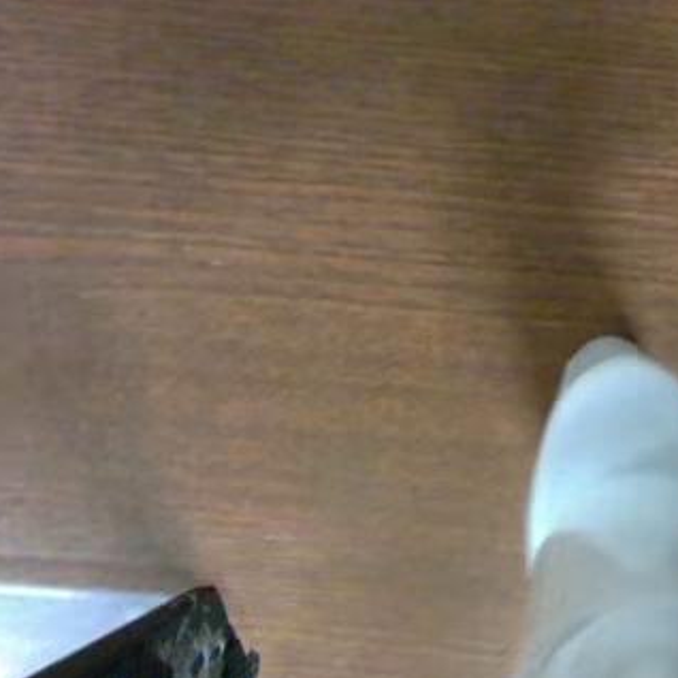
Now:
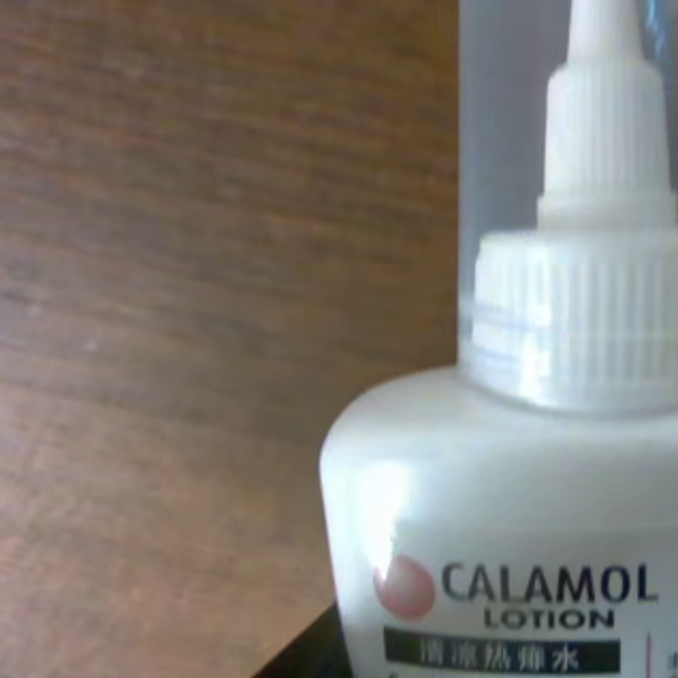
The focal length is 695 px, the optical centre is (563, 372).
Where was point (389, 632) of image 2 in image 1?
moved
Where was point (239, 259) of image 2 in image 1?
[289, 209]
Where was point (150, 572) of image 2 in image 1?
[243, 389]
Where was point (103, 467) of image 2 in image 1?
[219, 330]
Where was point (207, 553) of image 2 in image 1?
[274, 372]
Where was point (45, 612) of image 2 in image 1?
[183, 425]
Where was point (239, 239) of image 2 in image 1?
[289, 199]
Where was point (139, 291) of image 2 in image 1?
[240, 231]
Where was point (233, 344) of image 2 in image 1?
[286, 252]
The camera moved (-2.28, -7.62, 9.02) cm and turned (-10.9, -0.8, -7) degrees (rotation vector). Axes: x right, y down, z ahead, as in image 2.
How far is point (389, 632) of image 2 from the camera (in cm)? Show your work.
Same point in image 1: it moved, so can't triangulate
Estimated depth ~ 6.8 cm
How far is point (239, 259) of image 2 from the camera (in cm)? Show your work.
Same point in image 1: (289, 209)
Lens distortion: small
With the camera's turn undone = (289, 209) rotated by (10.9, 0.8, 7) degrees = (313, 28)
Shift in y = 28 - 259 = -231 px
Pixels from centre = 28 - 372 = -344 px
Depth = (focal length * move down - pixels from centre * move ahead) / shift = (695 * (-7.62) - (-344) * 9.02) / (-231) = (-5295.9 - (-3102.88)) / (-231) = -2193.02 / (-231) = 9.5 cm
